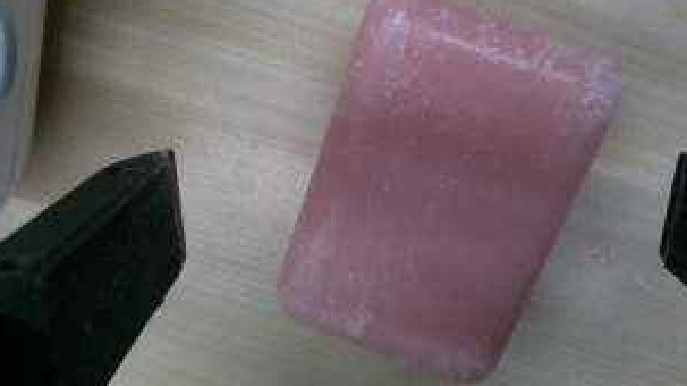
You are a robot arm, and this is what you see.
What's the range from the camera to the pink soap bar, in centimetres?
~9.5 cm
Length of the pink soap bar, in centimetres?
~7.3 cm
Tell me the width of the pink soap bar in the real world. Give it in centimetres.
~5.0 cm
